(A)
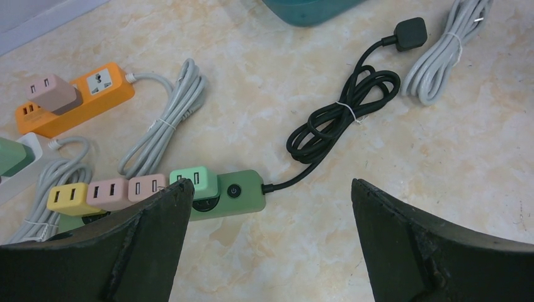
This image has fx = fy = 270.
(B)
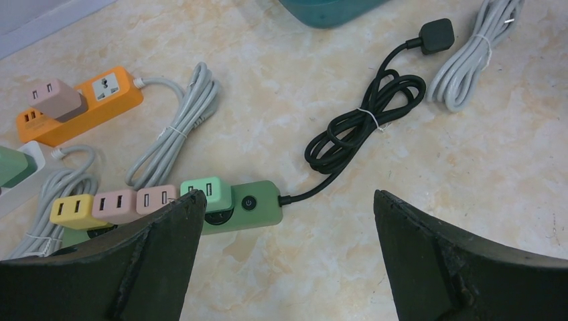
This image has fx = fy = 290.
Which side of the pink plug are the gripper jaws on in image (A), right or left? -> right
